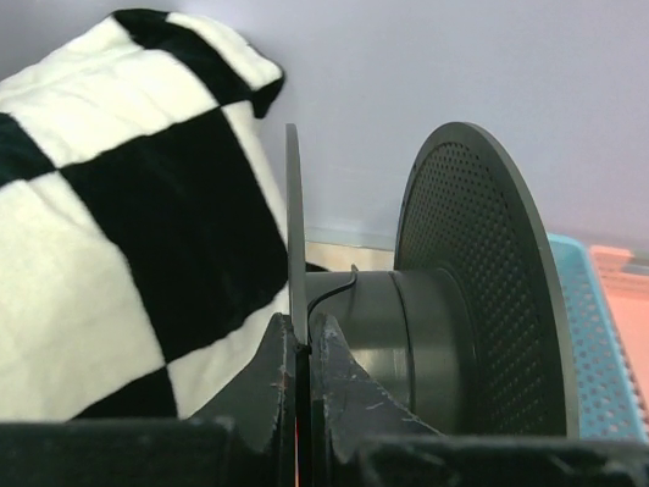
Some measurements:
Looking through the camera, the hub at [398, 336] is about 18.8 cm away.
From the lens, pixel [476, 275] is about 17.8 cm away.
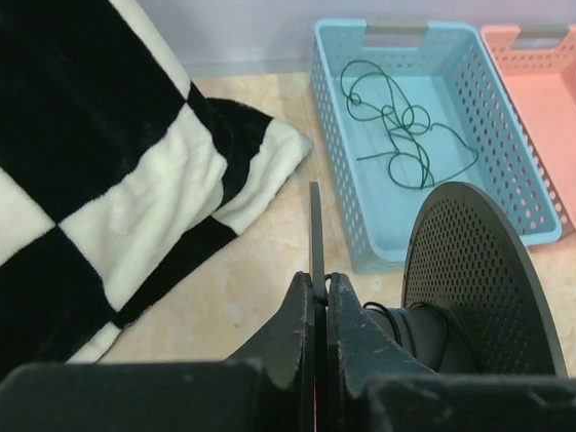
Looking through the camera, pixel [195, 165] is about 38.8 cm away.
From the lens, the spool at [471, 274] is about 18.1 cm away.
